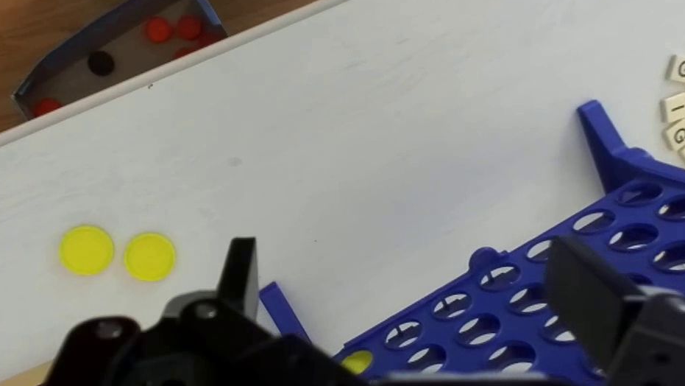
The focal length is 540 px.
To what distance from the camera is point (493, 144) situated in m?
0.390

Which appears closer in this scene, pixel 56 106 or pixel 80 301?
pixel 80 301

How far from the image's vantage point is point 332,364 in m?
0.091

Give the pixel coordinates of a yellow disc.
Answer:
(357,362)

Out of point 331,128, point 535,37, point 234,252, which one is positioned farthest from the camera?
point 535,37

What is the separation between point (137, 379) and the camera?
4.03 inches

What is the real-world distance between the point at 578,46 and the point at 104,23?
53.9cm

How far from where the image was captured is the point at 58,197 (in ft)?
1.043

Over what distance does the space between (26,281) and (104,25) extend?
0.430 metres

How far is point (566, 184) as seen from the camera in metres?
0.414

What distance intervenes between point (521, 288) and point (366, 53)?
6.74 inches

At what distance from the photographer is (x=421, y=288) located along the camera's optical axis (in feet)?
1.323

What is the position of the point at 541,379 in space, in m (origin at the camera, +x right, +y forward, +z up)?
(0.035, 0.100, -0.033)

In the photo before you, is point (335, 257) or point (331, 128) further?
point (335, 257)

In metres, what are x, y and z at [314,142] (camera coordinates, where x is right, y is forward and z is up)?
(-0.019, 0.354, 0.033)

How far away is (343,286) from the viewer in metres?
0.386

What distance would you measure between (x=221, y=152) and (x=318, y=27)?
0.100 metres

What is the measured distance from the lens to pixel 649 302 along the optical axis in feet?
0.406
